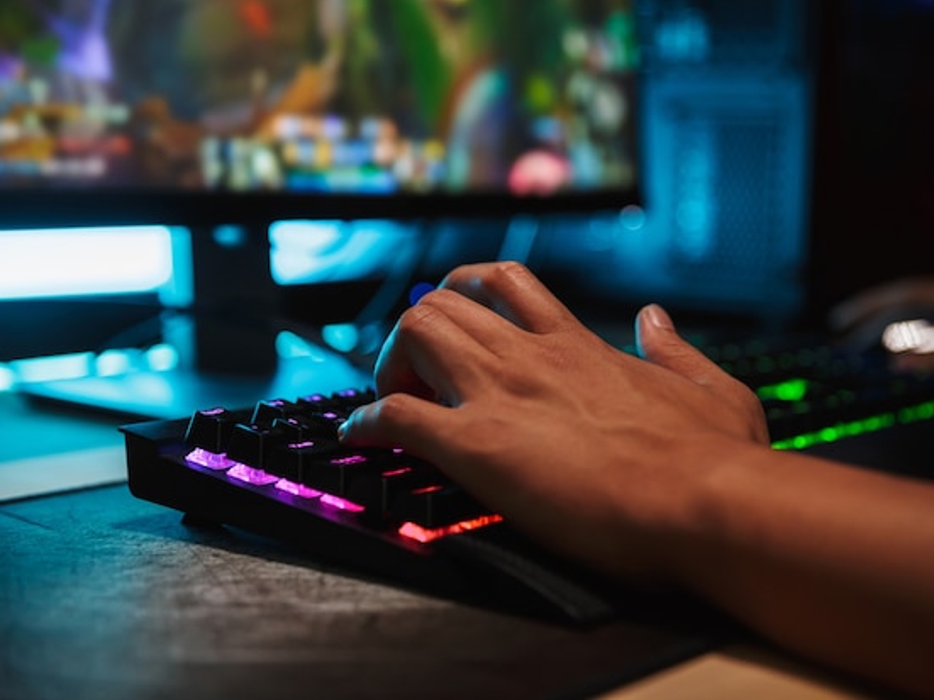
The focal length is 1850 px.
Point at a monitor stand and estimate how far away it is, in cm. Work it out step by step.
Pixel: (217, 344)
Endpoints: (27, 395), (282, 311)
Apparent size = sqrt((282 - 27)**2 + (395 - 311)**2) = 268 px
Physical size ~ 16.7 cm
Distance = focal length * physical size / apparent size = 1850 * 16.7 / 268 = 115.3 cm
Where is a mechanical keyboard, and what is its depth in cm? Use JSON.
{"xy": [448, 521], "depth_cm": 72.4}
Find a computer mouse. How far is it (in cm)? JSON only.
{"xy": [933, 333], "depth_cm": 140.0}
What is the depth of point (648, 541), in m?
0.682
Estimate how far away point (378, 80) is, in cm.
118.3
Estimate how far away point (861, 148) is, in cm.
148.3
